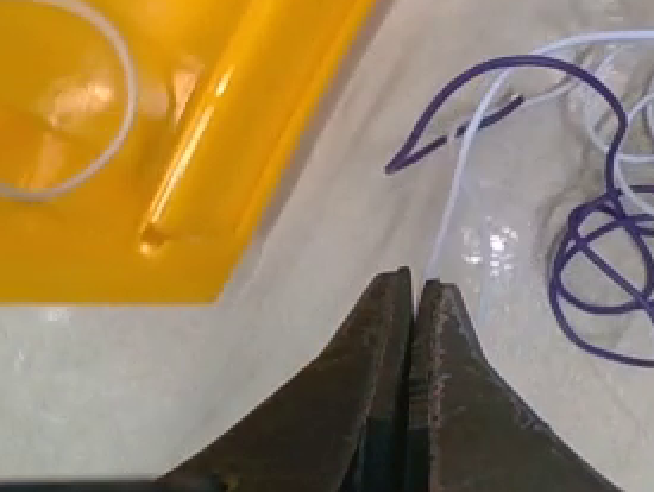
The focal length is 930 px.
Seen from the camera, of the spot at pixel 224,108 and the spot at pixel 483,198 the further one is the spot at pixel 483,198.
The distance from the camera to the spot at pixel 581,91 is 221 mm.
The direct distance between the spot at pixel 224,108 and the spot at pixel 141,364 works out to 87 mm.
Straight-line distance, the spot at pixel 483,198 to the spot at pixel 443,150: 16 mm.
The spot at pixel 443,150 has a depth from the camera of 226 mm.
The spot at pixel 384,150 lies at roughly 227 mm from the camera.
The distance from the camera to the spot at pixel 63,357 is 243 mm.
